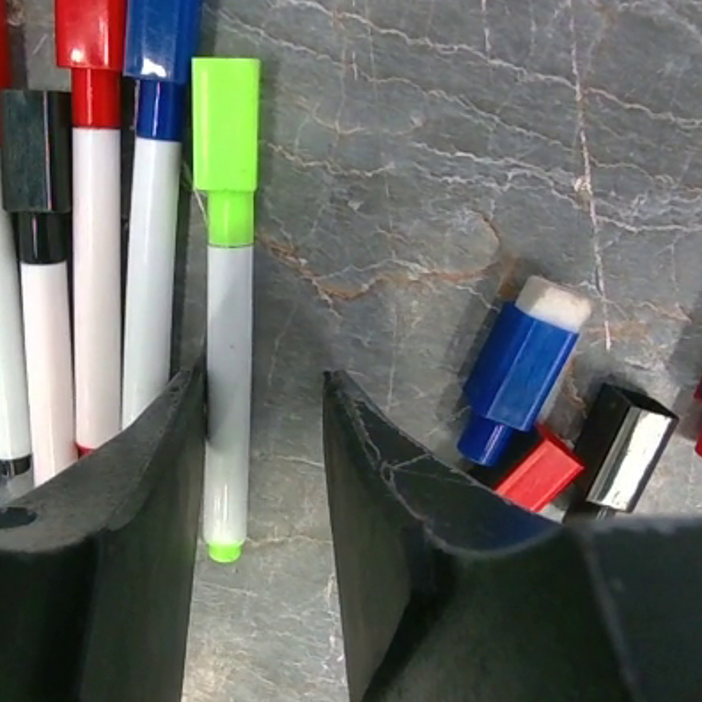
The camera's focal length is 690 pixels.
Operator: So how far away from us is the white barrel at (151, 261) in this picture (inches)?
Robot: 5.4in.
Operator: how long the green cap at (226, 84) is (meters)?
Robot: 0.034m.
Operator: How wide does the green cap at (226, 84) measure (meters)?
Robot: 0.012m.
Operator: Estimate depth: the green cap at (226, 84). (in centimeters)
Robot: 12.4cm.
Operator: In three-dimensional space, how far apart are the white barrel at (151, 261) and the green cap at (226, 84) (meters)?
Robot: 0.037m.
